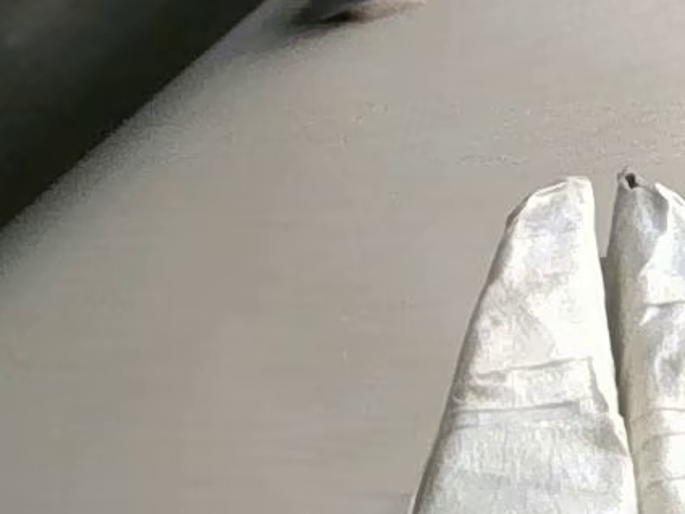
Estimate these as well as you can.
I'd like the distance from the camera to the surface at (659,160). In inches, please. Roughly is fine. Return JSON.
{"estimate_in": 18}
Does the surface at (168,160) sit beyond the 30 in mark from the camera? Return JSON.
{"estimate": false}
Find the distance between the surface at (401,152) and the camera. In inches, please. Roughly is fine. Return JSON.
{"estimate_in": 20}
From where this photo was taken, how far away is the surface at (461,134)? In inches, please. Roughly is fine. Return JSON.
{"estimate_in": 19}
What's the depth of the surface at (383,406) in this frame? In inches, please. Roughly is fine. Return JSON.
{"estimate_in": 18}
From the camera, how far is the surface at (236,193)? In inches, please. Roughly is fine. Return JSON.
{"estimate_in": 21}
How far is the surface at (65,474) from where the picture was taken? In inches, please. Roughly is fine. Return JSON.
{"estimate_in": 20}
